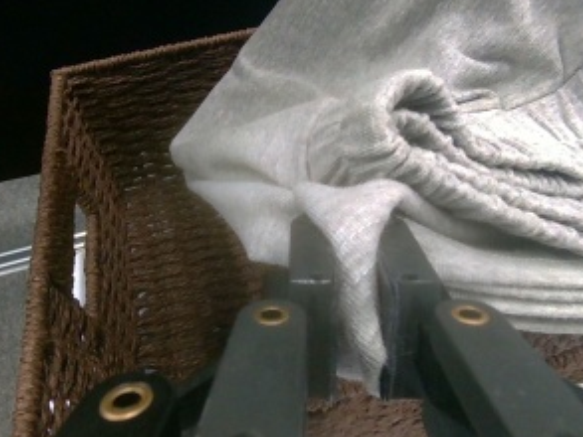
Operator: Can you tell if the surface at (396, 225) is closer to the camera than the surface at (110, 332)? Write 1 for yes and 0 for no.
Robot: 1
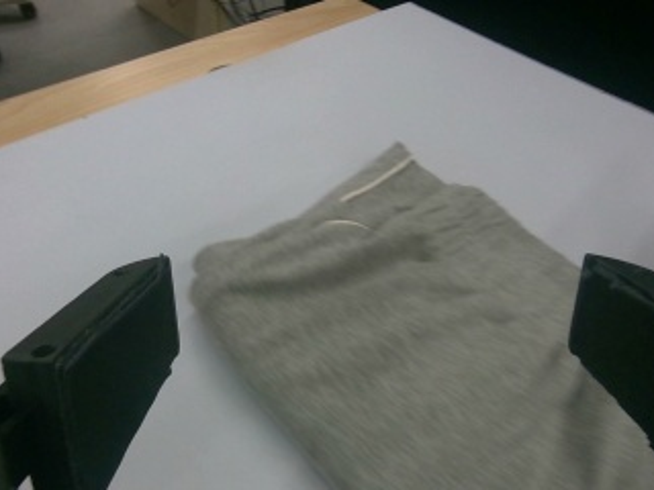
Operator: Can you tell if the surface at (289, 360) is closer to the camera than the surface at (350, 227)? Write 1 for yes and 0 for no.
Robot: 1
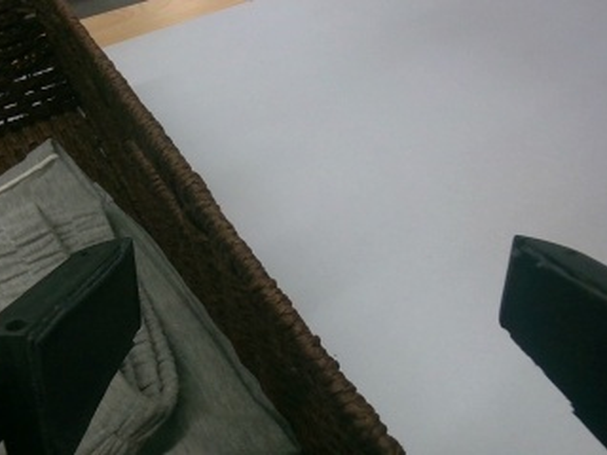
Operator: Can you tell if the surface at (167, 211) is closer to the camera than the surface at (346, 190)? Write 1 for yes and 0 for no.
Robot: 1
